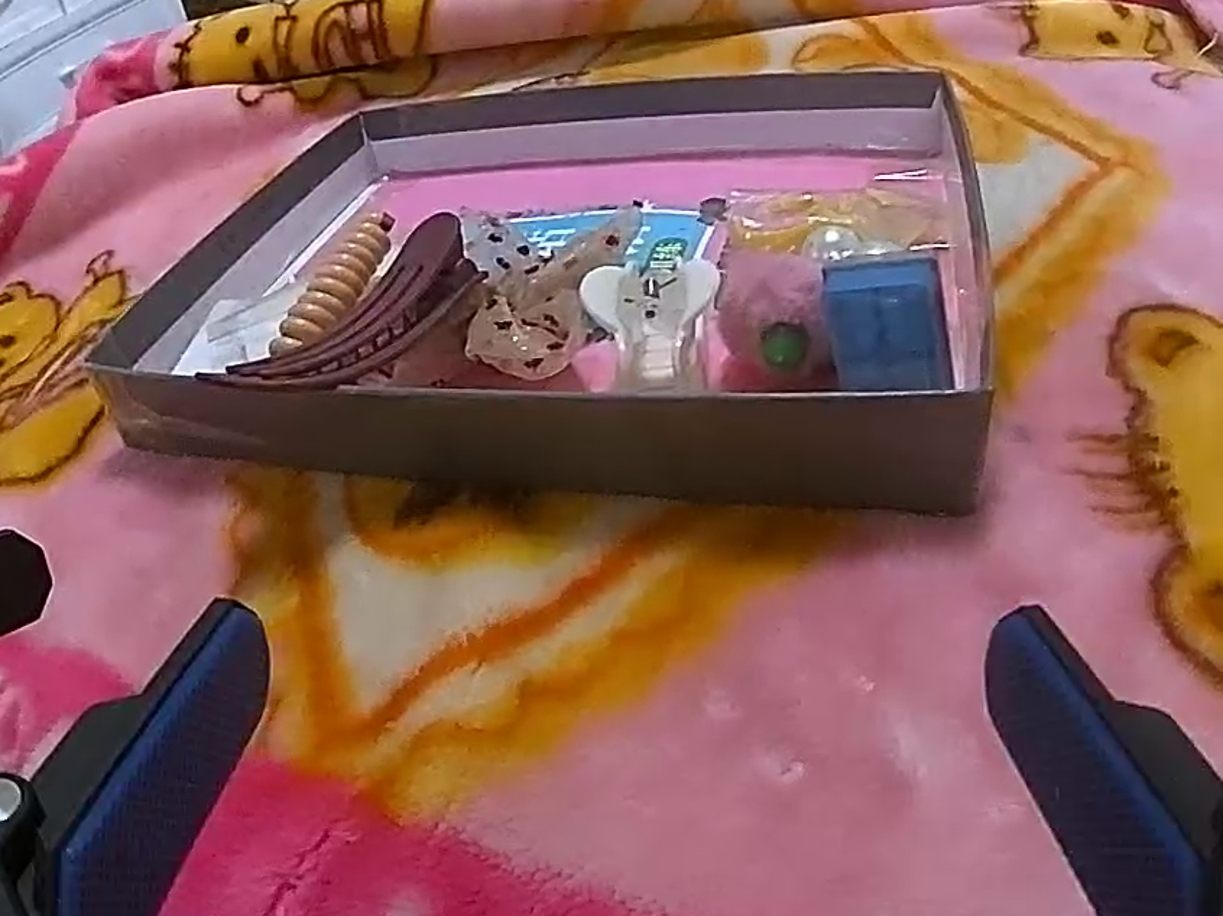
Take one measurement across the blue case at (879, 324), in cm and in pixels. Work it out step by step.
Physical size ~ 3.2 cm
Endpoints: (826, 331), (945, 317)
Size in the image = sqrt((945 - 826)**2 + (331 - 317)**2) = 120 px
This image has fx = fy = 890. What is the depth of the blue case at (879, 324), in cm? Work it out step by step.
Depth = focal length * physical size / size in the image = 890 * 3.2 / 120 = 23.7 cm
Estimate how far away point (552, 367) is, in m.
0.258
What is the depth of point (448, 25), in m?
0.553
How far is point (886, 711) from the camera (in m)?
0.176
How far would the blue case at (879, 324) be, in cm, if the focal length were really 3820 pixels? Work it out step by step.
Depth = focal length * physical size / size in the image = 3820 * 3.2 / 120 = 101.9 cm
